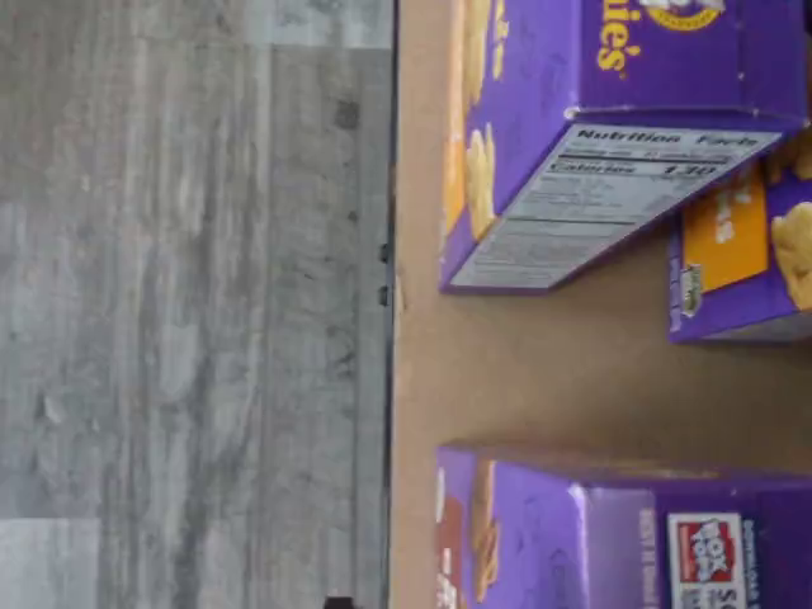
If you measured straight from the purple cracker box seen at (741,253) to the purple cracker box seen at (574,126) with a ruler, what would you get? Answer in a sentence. I'd say 6.3 in.
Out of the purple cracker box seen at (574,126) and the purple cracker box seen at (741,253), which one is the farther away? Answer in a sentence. The farther one is the purple cracker box seen at (741,253).
